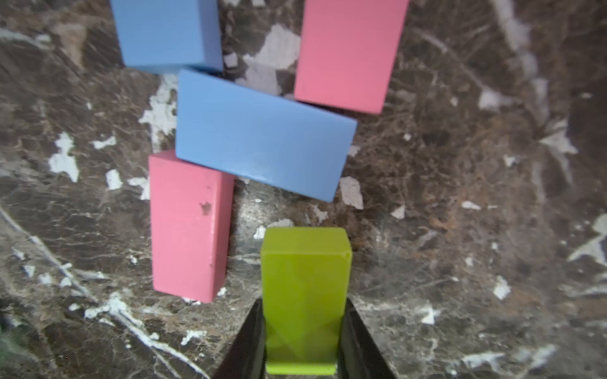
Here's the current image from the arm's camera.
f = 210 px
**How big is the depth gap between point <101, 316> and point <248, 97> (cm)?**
6.0 cm farther.

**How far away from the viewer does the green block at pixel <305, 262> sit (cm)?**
I'd estimate 7.0 cm.

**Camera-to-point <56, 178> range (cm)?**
It's 10.3 cm away.

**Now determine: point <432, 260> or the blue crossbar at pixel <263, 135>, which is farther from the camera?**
The farther one is point <432, 260>.

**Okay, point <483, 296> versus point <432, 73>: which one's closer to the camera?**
Point <432, 73> is nearer.

